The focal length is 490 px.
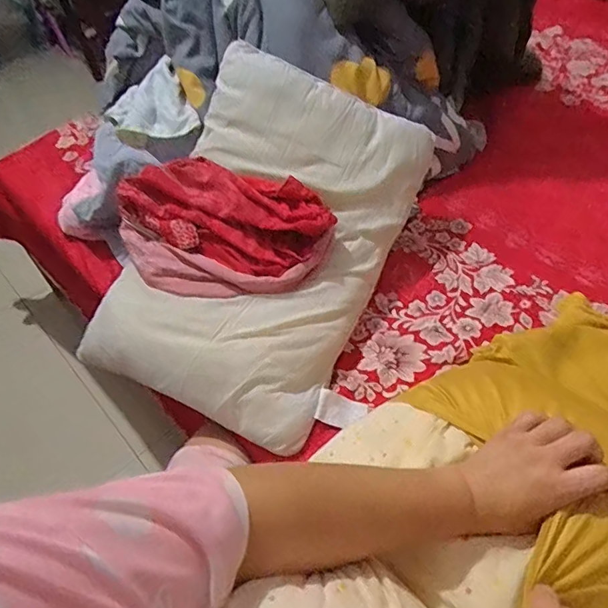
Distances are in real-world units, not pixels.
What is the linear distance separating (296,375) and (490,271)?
428 millimetres

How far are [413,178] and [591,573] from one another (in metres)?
0.641

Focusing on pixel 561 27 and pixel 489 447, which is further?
pixel 561 27

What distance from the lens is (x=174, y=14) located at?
0.906 m

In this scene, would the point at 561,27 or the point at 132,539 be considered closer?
the point at 132,539

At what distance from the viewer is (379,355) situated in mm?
805

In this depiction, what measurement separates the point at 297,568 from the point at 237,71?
78.2cm

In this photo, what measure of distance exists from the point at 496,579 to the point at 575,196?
846mm

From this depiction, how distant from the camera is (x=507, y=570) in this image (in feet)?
1.389

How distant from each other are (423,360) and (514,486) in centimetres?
36.4

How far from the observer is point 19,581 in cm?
22.8

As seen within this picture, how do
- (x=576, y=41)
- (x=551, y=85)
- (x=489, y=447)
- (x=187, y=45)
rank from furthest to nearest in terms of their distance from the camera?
(x=576, y=41) → (x=551, y=85) → (x=187, y=45) → (x=489, y=447)

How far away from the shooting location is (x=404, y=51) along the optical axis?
0.935 m

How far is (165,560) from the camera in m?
0.286

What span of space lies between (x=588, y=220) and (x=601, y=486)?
0.708 metres

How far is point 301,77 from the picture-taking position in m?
0.834

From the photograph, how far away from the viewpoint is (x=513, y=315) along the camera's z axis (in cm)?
83.3

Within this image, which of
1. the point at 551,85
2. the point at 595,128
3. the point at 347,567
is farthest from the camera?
the point at 551,85

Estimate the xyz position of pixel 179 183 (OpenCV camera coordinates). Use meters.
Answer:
(-0.211, -0.205, 0.822)

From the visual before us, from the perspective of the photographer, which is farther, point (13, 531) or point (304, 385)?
point (304, 385)

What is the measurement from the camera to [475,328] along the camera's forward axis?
82.5cm

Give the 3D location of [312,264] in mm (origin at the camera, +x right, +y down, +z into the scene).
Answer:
(14, -64, 788)

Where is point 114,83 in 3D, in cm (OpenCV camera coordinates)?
(-46.8, -54.6, 119.8)
